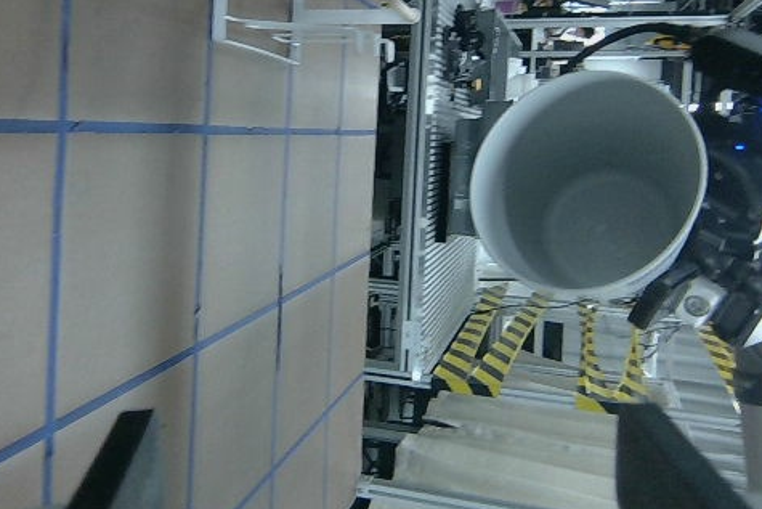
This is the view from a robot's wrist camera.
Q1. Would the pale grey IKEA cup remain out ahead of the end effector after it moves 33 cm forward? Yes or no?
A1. no

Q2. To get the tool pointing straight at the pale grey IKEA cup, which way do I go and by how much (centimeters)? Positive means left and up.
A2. -11.8, 1.8

